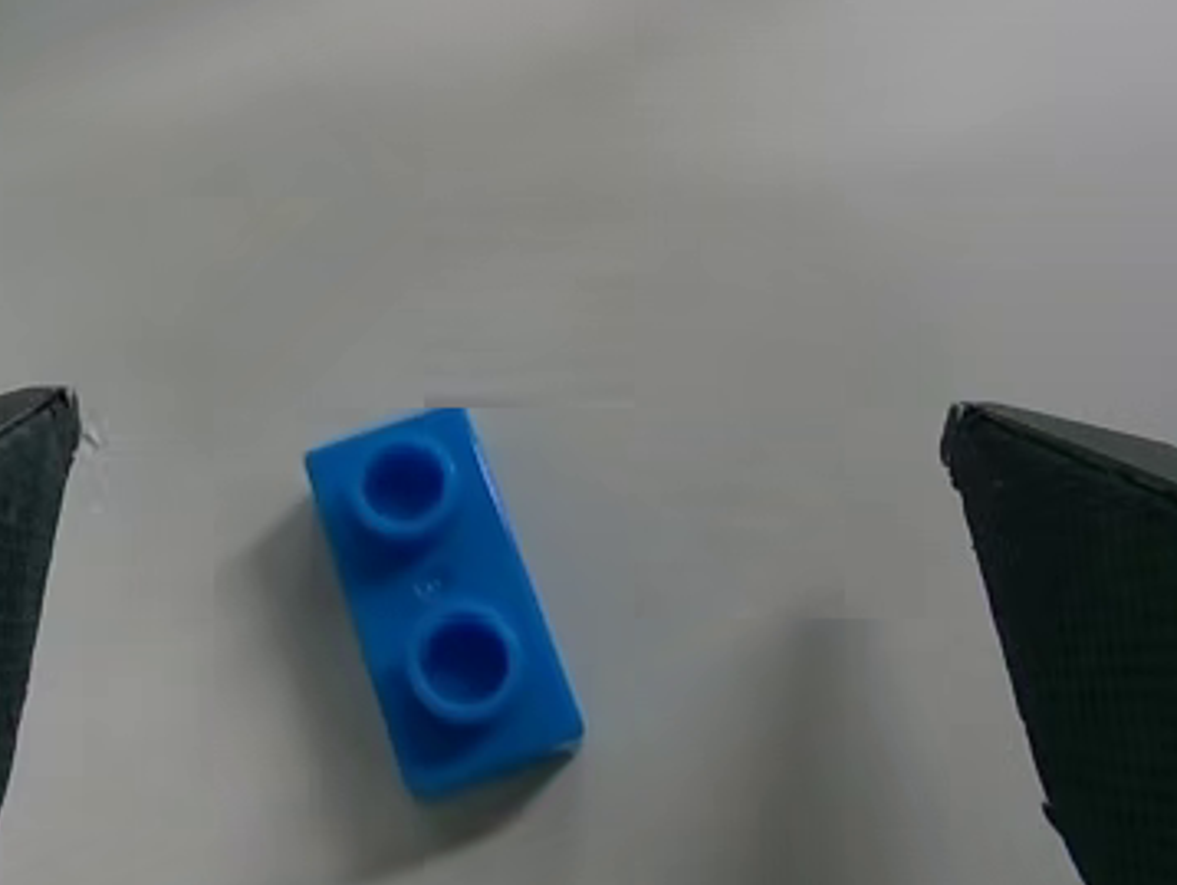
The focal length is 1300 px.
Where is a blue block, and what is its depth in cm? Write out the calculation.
Location: (442, 600)
Edge pixels: (386, 427), (502, 776)
Span in pixels = √((502 − 386)² + (776 − 427)²) = 368 px
Physical span ≈ 3.5 cm
Distance = focal length × physical span ÷ span in pixels = 1300 × 3.5 ÷ 368 = 12.4 cm
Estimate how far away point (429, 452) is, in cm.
12.7
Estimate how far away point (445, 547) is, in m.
0.12
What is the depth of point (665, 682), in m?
0.12
